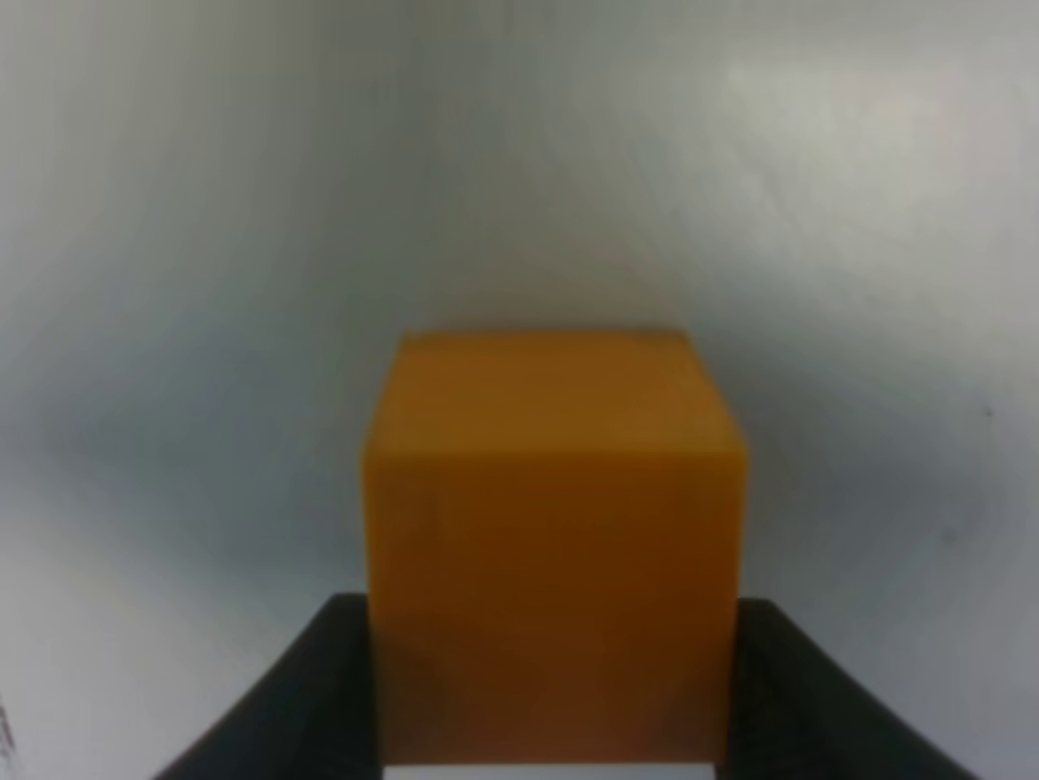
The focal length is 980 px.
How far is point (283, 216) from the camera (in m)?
0.137
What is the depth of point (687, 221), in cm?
13.2
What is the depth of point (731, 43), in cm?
12.3
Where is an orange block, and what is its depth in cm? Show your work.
Pixel: (554, 475)
Edges: (368, 549), (738, 546)
Apparent span = sqrt((738 - 368)**2 + (549 - 546)**2) = 370 px
Real span ~ 4.0 cm
Distance from the camera = focal length * real span / apparent span = 980 * 4.0 / 370 = 10.6 cm
